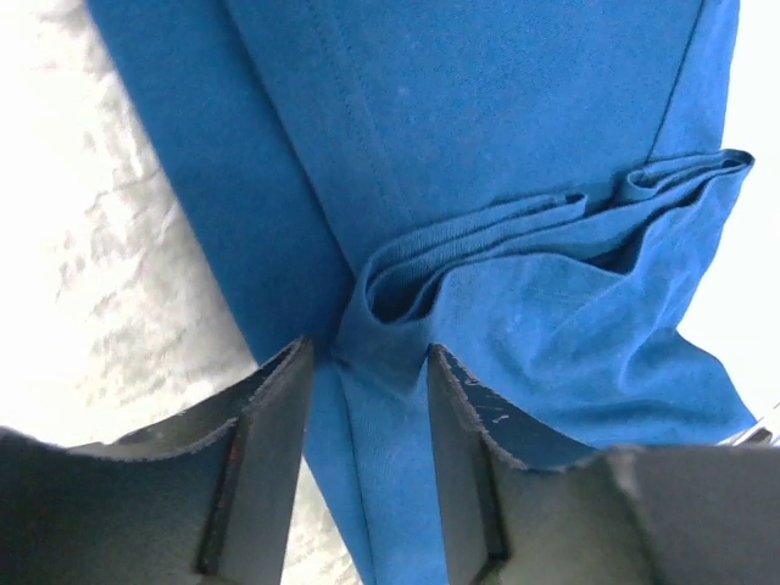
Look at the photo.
**Question:** Say whether the arm needs to shift left or right to align with the blue cloth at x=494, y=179.
**Answer:** Right.

